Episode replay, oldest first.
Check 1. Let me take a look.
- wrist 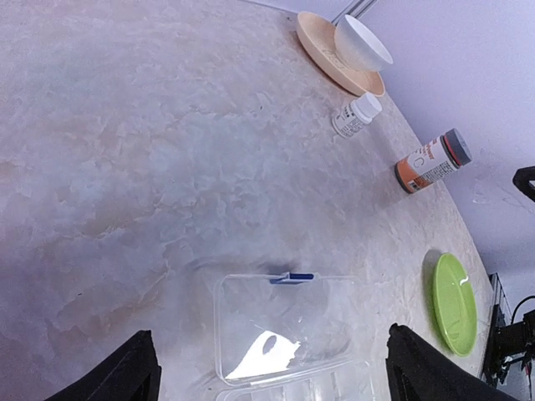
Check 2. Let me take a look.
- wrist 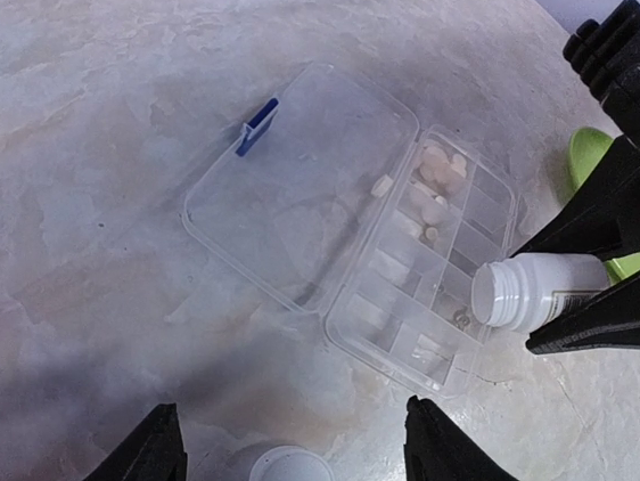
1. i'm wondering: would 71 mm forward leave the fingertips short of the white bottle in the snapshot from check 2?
no
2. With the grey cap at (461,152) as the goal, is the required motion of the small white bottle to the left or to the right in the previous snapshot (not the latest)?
right
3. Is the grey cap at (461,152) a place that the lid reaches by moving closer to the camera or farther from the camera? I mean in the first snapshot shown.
farther
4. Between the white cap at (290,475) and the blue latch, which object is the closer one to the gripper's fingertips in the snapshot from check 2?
the white cap
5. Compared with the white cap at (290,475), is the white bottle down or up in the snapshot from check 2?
up
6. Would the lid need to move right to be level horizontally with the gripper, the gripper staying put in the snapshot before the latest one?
no
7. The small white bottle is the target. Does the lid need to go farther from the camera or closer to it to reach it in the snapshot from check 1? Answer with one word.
farther
